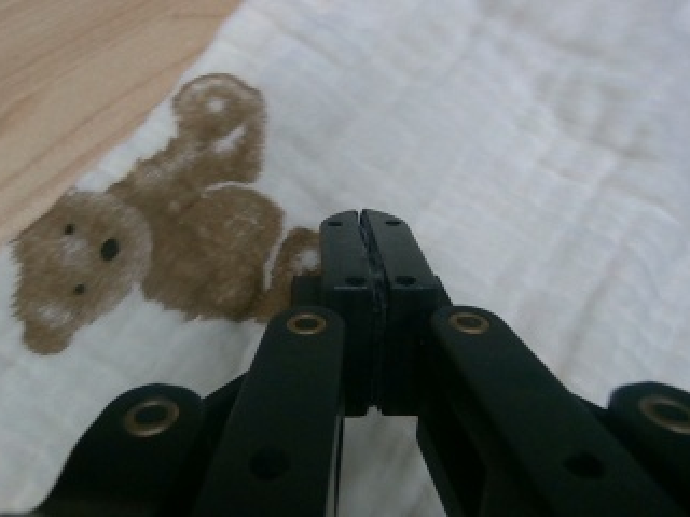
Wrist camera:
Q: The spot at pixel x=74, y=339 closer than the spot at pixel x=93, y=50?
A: Yes.
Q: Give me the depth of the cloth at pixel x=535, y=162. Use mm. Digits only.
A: 135
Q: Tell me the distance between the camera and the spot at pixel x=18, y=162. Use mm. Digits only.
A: 112
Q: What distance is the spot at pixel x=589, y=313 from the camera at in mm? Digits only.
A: 122
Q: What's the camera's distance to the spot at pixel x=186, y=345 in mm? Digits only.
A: 104
